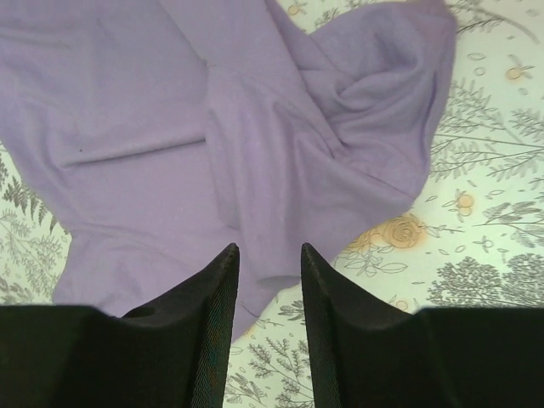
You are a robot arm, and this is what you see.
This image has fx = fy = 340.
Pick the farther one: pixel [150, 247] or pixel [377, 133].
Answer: Pixel [150, 247]
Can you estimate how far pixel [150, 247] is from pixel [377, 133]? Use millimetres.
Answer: 240 mm
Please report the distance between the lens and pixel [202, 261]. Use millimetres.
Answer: 324 mm
